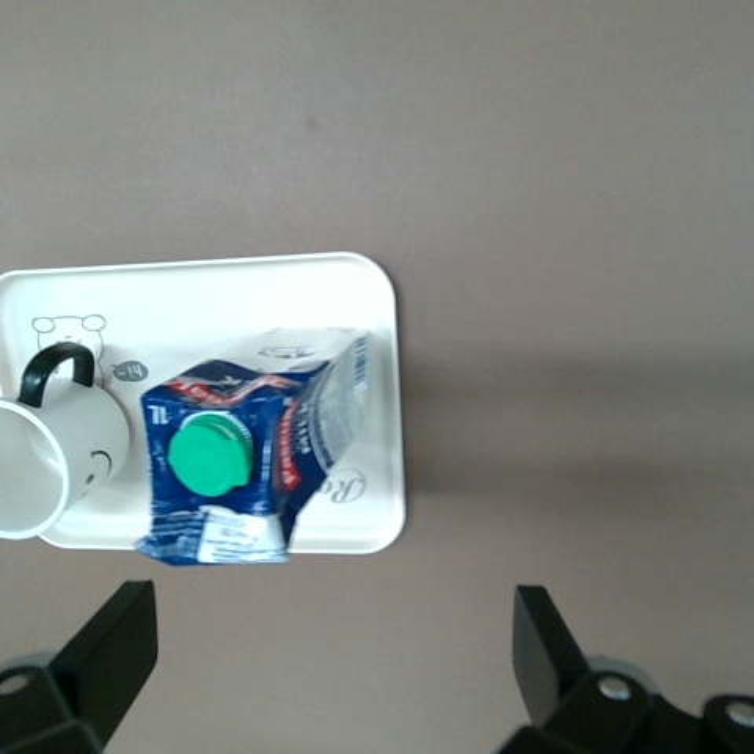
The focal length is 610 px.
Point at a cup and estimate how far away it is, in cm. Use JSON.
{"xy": [16, 462], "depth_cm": 43.6}
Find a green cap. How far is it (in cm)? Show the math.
Position in the image: (211, 448)
Edges: (210, 413), (210, 495)
Size in the image = 495 - 413 = 82 px
Real size ≈ 3.2 cm
Depth = focal length × real size / size in the image = 610 × 3.2 / 82 = 23.8 cm
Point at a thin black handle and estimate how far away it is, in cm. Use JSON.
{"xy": [51, 357], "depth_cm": 38.5}
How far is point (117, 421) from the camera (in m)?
0.436
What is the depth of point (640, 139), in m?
0.373
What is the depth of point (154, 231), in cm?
42.2
